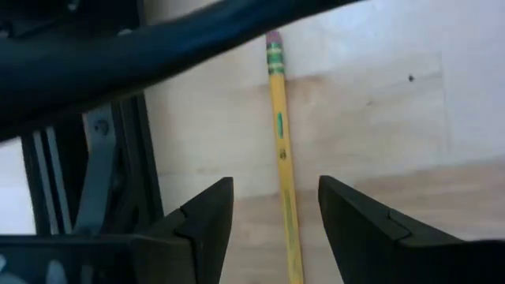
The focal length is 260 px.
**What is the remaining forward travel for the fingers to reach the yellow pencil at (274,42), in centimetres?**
3.7 cm from the fingertips.

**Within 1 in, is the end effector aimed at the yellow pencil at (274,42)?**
no

